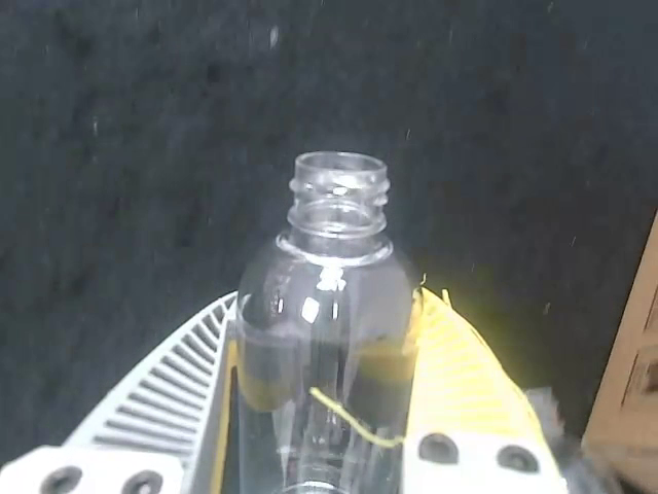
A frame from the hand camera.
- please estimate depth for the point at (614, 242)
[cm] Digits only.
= 20
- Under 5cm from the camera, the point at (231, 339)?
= Nope.
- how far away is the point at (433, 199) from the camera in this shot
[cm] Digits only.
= 20
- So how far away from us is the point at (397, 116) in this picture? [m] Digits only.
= 0.21
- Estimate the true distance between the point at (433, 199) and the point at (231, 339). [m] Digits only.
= 0.12
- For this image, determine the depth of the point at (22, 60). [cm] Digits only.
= 20
